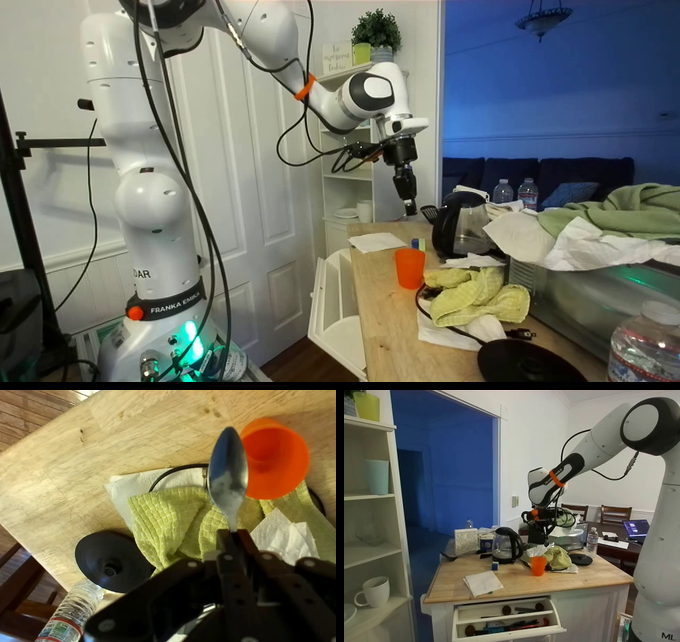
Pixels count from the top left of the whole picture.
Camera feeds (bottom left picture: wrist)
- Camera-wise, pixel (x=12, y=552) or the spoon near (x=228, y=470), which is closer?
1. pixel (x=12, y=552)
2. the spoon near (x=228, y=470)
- 2.
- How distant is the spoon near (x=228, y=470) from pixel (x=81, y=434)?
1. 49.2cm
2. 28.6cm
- 2.
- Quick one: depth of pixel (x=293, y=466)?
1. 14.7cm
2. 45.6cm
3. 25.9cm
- 3.
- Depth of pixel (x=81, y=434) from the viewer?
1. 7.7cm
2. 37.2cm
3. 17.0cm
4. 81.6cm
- 2.
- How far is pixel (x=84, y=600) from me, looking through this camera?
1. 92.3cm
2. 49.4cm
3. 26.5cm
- 2.
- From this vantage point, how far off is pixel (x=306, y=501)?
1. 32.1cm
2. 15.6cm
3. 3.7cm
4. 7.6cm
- 1.
